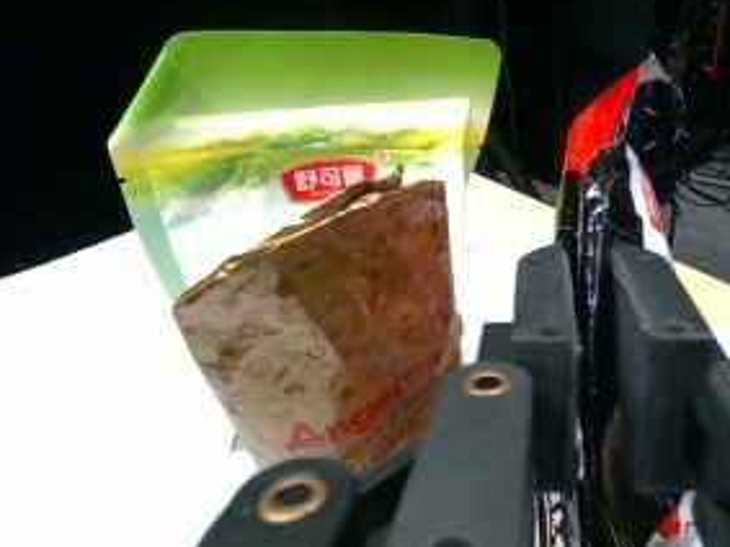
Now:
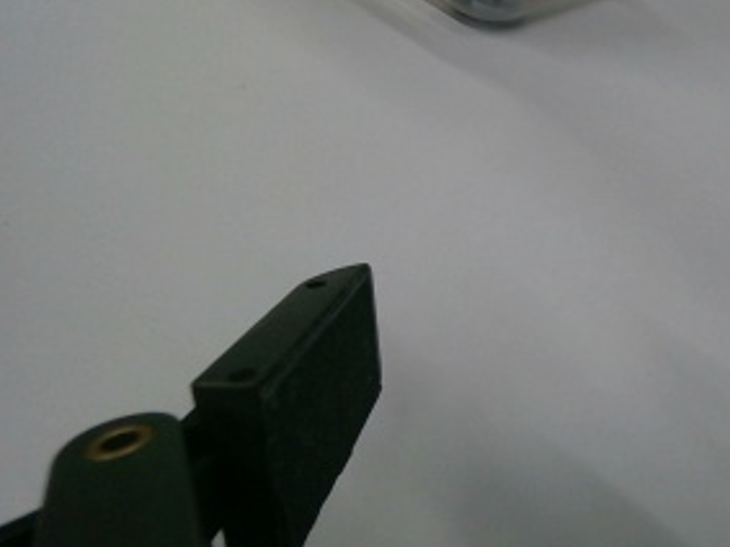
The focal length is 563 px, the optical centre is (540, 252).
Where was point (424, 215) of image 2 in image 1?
out of view
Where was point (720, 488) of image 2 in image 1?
out of view
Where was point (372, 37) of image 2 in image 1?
out of view
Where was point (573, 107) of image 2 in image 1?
out of view
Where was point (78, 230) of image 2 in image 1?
out of view
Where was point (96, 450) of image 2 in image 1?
on the gripper
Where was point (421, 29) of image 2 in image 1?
out of view
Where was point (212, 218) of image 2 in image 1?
out of view
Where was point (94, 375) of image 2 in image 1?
out of view
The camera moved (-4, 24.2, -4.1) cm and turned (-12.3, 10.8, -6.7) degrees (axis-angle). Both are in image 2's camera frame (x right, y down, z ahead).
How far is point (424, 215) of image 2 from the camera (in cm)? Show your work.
Match in image 1: out of view, so can't triangulate
Estimated depth ~ 17.1 cm
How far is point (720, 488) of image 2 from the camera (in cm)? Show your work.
Match in image 1: out of view, so can't triangulate
Estimated depth ~ 13.1 cm
